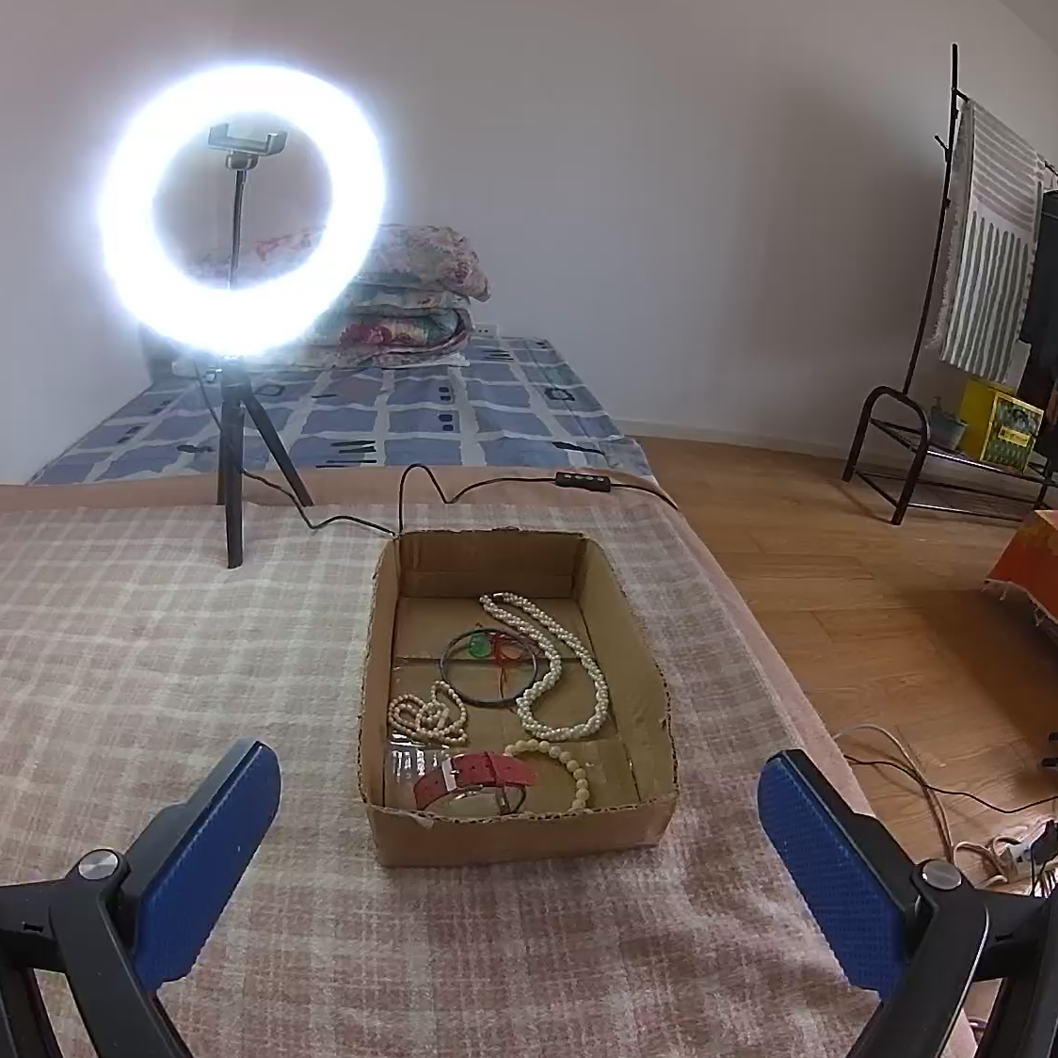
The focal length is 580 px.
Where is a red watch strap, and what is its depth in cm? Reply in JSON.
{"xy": [486, 769], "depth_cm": 27.9}
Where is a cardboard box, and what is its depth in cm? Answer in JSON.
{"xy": [433, 578], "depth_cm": 47.9}
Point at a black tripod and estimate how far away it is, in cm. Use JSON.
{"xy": [245, 153], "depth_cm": 35.2}
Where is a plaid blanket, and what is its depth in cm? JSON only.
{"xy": [77, 659], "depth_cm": 37.9}
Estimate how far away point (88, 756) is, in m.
0.308
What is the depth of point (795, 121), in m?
1.274
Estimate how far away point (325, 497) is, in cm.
63.7
